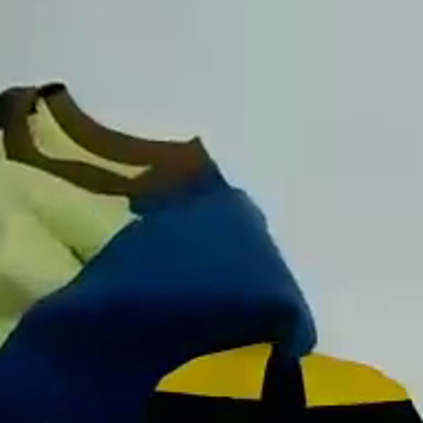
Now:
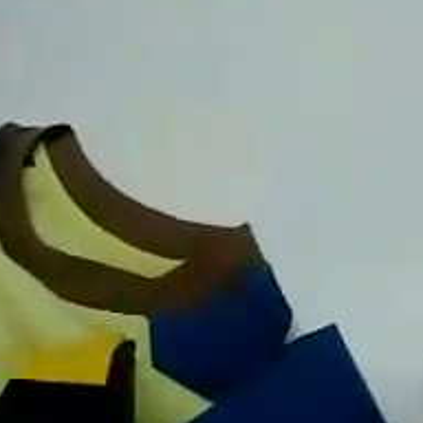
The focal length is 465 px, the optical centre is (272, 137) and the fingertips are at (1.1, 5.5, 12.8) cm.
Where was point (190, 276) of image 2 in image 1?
[158, 175]
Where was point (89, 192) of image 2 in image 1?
[80, 128]
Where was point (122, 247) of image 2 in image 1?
[108, 163]
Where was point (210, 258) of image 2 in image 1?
[173, 163]
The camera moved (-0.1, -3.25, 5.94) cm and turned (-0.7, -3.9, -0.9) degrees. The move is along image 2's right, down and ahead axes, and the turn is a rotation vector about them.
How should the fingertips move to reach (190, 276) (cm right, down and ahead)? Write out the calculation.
In image 1: (158, 175)
Lens distortion: small
With the camera's turn undone = (158, 175) rotated by (0.7, 3.9, 0.9) degrees = (191, 167)
Parallax in y = 167 − 276 = -109 px
Pixels from centre = 167 − 137 = 30 px
Depth = (focal length × move down − pixels from centre × move ahead) / parallax = (465 × (-3.25) − 30 × 5.94) / (-109) = (-1511.25 − 178.2) / (-109) = -1689.45 / (-109) = 15.5 cm
Right of the camera ≈ -2.9 cm
Down from the camera ≈ 4.8 cm
From the fingertips = (right, down, depth) − fingertips = (-2.9, 4.8, 15.5) − (1.1, 5.5, 12.8) = (-4.0, -0.7, 2.7) cm
Would the fingertips close on that exact spot? no
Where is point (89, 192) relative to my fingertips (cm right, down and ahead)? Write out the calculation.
In image 1: (80, 128)
Lens distortion: large, but it has little effect on this depth
With the camera's turn undone = (80, 128) rotated by (0.7, 3.9, 0.9) degrees = (116, 120)
Parallax in y = 120 − 192 = -72 px
Pixels from centre = 120 − 137 = -17 px
Depth = (focal length × move down − pixels from centre × move ahead) / parallax = (465 × (-3.25) − (-17) × 5.94) / (-72) = (-1511.25 − (-100.98)) / (-72) = -1410.27 / (-72) = 19.6 cm
Right of the camera ≈ -8.2 cm
Down from the camera ≈ 2.5 cm
From the fingertips = (right, down, depth) − fingertips = (-8.2, 2.5, 19.6) − (1.1, 5.5, 12.8) = (-9.3, -3.0, 6.8) cm
Would the fingertips close on that exact spot? no
